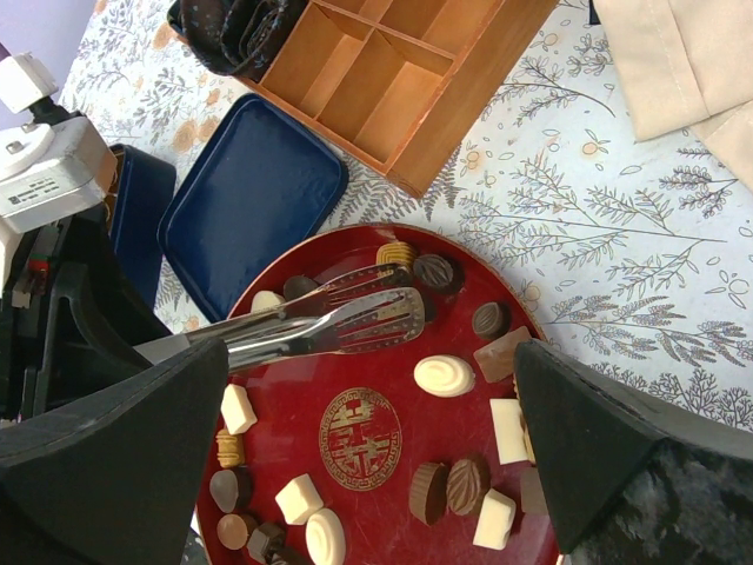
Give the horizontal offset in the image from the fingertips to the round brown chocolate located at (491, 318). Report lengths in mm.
72mm right.

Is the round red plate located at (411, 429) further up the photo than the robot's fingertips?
No.

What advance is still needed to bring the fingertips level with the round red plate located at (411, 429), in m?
0.063m.

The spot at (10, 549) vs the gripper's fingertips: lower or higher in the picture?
Lower.

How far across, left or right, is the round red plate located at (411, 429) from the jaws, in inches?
1.0in right.

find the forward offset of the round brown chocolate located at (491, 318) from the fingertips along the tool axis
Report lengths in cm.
10.2cm.

